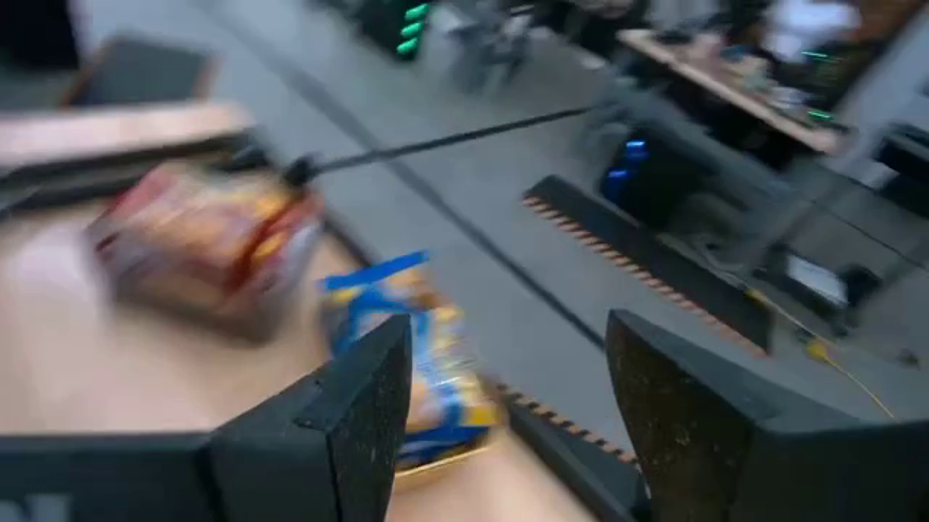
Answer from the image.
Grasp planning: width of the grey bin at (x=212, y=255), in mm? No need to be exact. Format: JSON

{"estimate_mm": 195}

